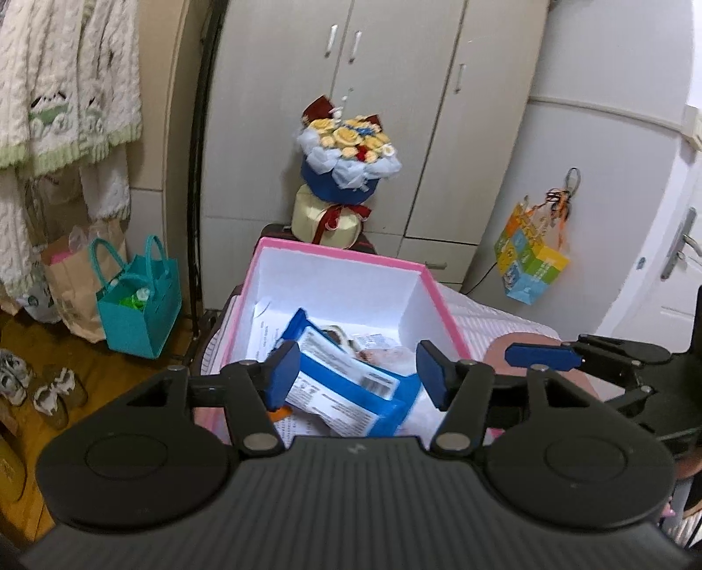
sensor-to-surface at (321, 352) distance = 27 cm
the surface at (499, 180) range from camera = 114 cm
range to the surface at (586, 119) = 75 cm
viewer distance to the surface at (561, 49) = 81 cm
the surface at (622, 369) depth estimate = 15 cm
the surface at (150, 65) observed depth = 75 cm
